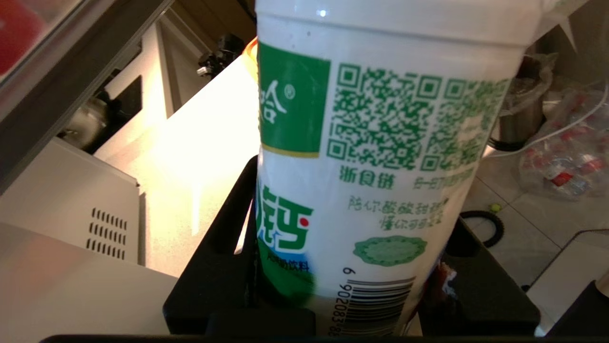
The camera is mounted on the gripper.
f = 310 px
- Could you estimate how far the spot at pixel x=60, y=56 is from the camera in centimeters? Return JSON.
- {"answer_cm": 18.5}
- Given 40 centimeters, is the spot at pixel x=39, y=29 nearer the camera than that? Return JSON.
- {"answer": true}
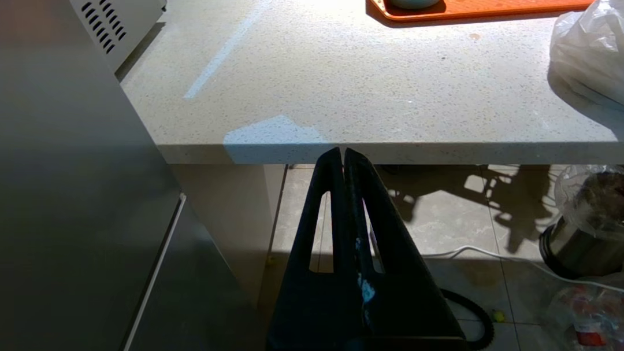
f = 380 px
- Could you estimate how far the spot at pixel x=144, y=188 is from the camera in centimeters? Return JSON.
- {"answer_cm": 43.5}
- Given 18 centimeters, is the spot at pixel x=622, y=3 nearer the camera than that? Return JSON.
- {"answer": false}
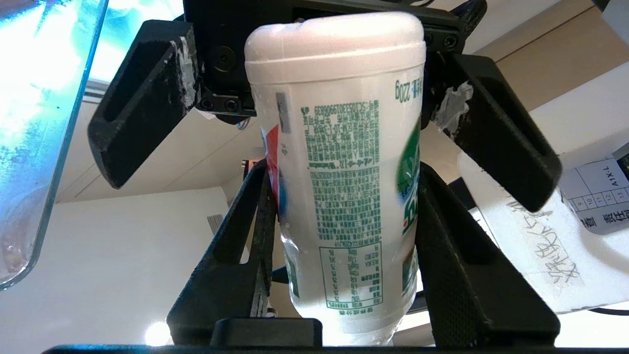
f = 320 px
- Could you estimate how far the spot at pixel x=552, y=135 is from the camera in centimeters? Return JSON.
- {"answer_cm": 23.0}
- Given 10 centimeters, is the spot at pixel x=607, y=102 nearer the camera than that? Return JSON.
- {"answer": false}
